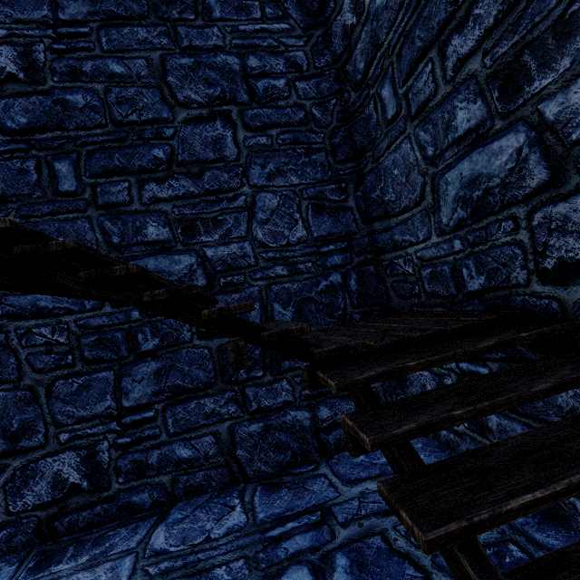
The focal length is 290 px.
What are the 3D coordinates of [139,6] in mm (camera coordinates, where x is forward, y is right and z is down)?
(4000, -2081, -3906)

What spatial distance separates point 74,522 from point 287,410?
2.73 m

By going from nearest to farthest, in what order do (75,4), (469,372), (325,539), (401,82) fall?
(325,539) < (469,372) < (401,82) < (75,4)

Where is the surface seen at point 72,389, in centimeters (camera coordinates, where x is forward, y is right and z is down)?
(346, -259, 118)

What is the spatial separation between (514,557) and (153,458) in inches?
141

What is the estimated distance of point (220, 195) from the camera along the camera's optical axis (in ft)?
13.0

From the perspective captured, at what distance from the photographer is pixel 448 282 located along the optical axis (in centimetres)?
303

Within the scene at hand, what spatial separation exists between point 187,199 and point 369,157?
2.57 meters

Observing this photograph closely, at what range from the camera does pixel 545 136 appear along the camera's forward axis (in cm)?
192

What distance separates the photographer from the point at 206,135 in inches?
158

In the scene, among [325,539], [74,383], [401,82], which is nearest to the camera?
[325,539]

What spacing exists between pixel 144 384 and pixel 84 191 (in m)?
2.55

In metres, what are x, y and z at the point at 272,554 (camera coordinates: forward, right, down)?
(2.53, -0.15, 2.31)

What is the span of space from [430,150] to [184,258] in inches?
122

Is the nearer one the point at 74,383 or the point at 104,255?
the point at 104,255

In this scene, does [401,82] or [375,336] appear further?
[401,82]

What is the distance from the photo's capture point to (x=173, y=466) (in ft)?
11.7

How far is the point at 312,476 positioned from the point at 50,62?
6.21m

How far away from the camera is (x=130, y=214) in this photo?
3746 millimetres

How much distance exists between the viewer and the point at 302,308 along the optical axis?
402 cm

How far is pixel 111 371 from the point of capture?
355 cm

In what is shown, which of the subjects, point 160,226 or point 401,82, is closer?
point 401,82

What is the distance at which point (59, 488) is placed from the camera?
3.35 meters
